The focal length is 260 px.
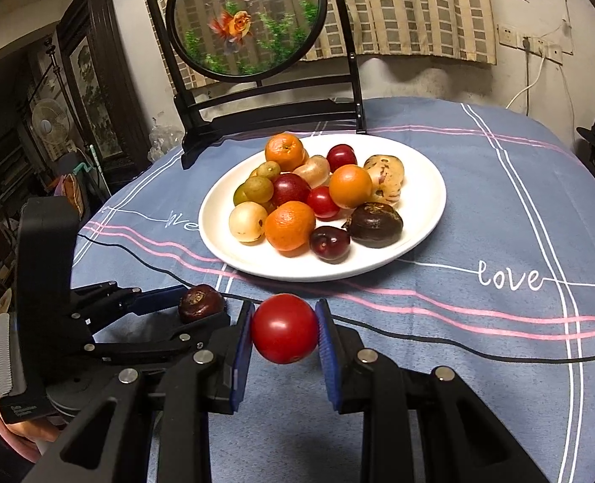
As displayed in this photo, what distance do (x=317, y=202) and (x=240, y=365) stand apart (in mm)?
182

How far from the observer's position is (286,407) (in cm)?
14.0

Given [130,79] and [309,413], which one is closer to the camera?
[309,413]

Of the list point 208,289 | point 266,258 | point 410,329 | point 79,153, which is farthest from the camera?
point 79,153

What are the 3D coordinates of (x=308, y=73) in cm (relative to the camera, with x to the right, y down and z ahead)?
(5.1, -66.4, 86.7)

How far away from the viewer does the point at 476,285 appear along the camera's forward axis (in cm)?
16.4

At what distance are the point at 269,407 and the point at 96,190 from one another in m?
2.09

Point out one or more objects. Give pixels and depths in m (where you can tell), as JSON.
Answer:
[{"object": "red tomato", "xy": [285, 329], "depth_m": 0.103}, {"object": "white oval plate", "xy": [425, 203], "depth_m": 0.222}, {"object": "woven blind", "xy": [408, 13]}, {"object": "round goldfish panel", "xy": [244, 22], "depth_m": 0.316}, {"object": "black stand", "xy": [273, 110], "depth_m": 0.434}]

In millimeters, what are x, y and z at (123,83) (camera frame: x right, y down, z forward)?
(-1000, -929, 1042)

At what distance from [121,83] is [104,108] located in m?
0.19

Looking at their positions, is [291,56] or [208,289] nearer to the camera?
[208,289]

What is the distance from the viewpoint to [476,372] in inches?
4.67

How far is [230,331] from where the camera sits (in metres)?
0.10

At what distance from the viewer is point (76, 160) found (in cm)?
129.9

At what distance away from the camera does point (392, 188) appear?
224 mm

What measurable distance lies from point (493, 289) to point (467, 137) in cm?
27.4

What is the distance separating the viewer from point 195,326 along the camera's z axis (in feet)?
0.52

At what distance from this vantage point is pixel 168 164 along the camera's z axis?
48.4cm
